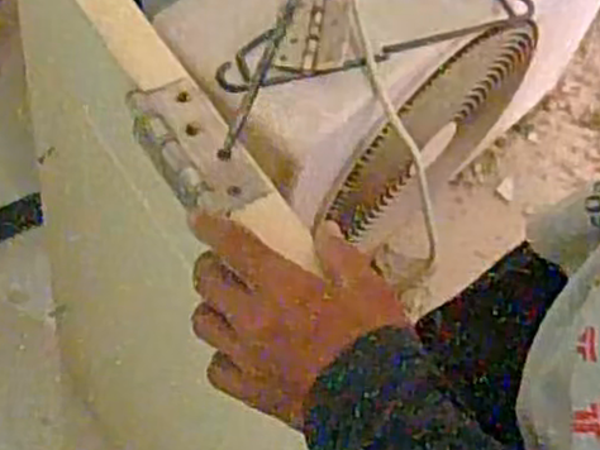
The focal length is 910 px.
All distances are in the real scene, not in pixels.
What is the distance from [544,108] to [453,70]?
1.880ft

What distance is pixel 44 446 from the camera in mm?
1220

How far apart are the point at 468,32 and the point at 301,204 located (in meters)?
0.269

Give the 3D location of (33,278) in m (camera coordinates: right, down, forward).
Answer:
(-0.401, 0.080, 1.342)

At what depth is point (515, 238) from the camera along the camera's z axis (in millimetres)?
1471

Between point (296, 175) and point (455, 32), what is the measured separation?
0.241 metres

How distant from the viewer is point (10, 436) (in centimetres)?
120.2

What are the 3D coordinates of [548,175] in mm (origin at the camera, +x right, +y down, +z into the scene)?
(402, -83, 1510)

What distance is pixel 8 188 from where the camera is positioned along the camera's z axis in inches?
57.01

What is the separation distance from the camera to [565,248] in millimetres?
1461

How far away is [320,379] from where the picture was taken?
484 millimetres

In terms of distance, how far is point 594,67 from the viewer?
1.620m

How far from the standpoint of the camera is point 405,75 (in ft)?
3.188

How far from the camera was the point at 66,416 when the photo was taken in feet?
4.063

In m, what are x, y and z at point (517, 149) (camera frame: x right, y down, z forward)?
(0.353, -0.125, 1.515)
